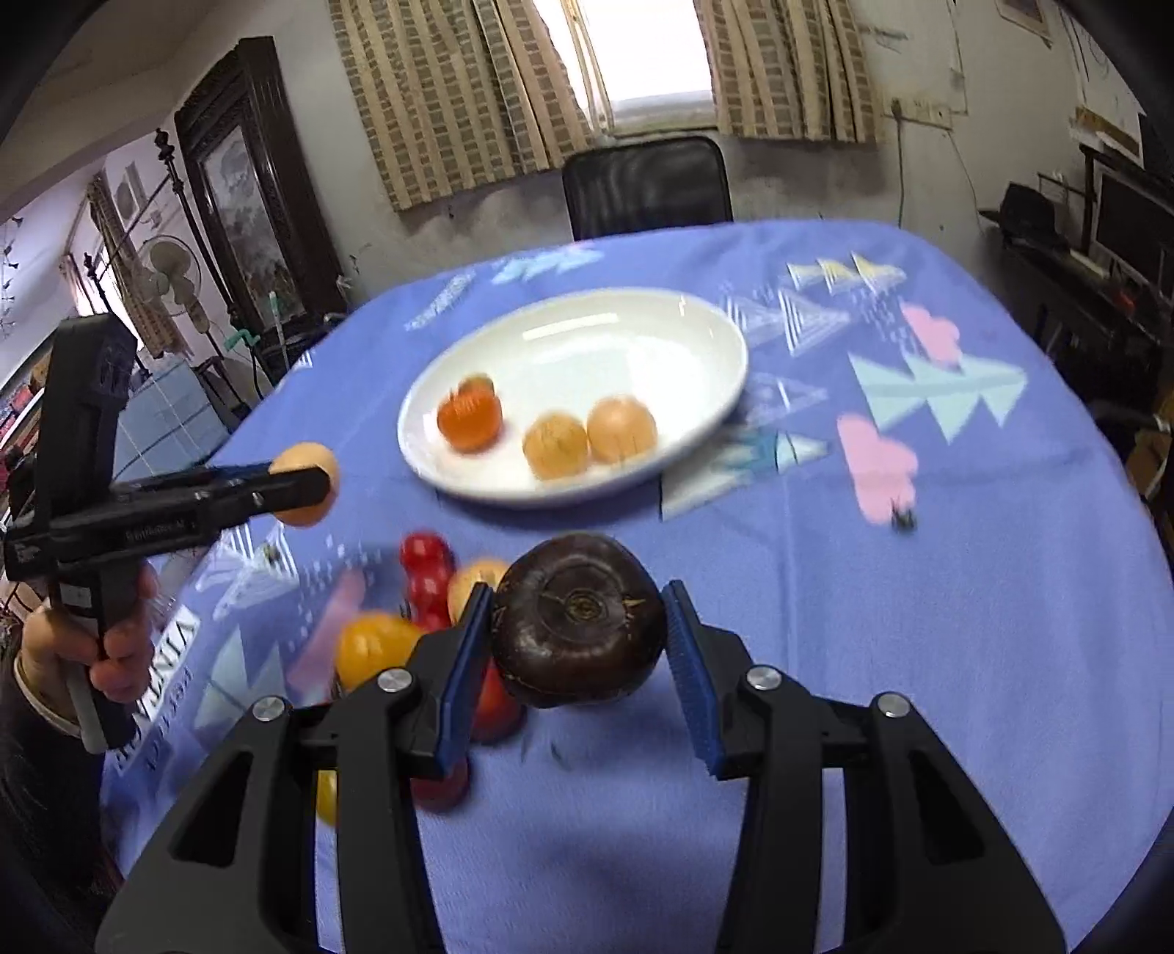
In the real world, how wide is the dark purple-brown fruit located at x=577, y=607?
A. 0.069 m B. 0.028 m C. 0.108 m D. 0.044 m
D
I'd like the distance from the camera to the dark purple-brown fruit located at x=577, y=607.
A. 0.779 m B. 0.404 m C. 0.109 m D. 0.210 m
C
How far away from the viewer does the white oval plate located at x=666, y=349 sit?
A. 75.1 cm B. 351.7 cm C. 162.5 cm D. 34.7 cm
D
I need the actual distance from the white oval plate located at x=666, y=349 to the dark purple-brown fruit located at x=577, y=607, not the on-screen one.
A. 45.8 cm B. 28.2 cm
B
